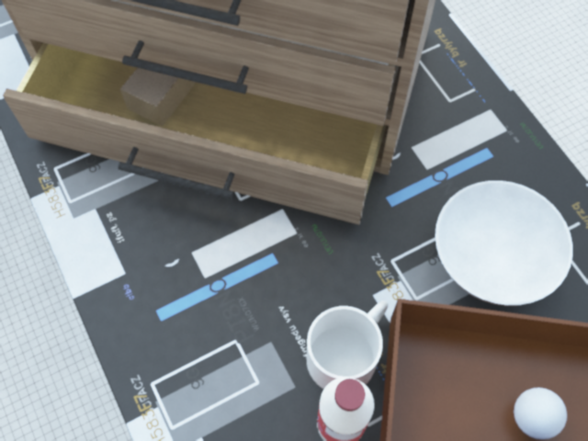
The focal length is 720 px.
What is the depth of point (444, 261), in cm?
89.2
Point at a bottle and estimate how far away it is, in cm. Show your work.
Position in the image: (344, 410)
Edges: (319, 409), (373, 409)
Apparent size = 373 - 319 = 54 px
Actual size ≈ 5.6 cm
Distance = focal length * actual size / apparent size = 720 * 5.6 / 54 = 74.7 cm
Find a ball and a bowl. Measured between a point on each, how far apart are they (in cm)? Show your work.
Ball: pixel (540, 413), depth ≈ 80.2 cm
Bowl: pixel (503, 243), depth ≈ 95.0 cm
Gap in the image plane ≈ 18.5 cm
Depth gap = 95.0 - 80.2 = 14.8 cm
Total distance = sqrt(gap in the image plane^2 + depth gap^2) = sqrt(18.5^2 + 14.8^2) = 23.7 cm
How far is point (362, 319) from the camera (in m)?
0.849
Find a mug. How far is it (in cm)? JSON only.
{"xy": [344, 344], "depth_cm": 89.2}
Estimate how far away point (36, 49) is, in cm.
98.3
